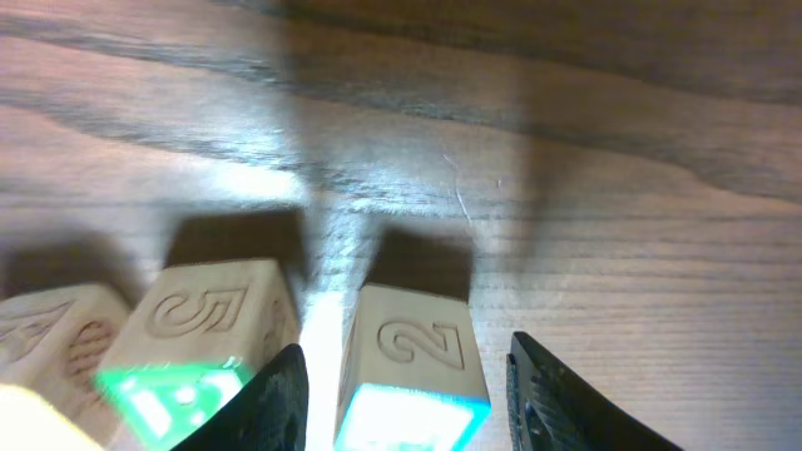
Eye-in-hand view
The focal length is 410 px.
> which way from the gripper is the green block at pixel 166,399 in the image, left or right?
left
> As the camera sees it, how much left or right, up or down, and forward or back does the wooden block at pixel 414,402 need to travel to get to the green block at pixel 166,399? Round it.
left: 5 cm, up: 0 cm, back: 0 cm
